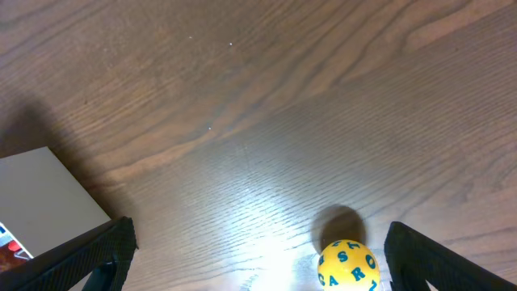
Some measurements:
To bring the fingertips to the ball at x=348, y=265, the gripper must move 9.5 cm to the right, 15.4 cm down and 12.2 cm forward.
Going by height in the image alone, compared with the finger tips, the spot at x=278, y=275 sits lower.
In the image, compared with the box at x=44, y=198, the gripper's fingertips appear lower.
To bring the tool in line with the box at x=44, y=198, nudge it left.
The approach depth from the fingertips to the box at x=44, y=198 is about 17.4 cm.
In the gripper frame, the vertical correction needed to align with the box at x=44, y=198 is 11.1 cm down.
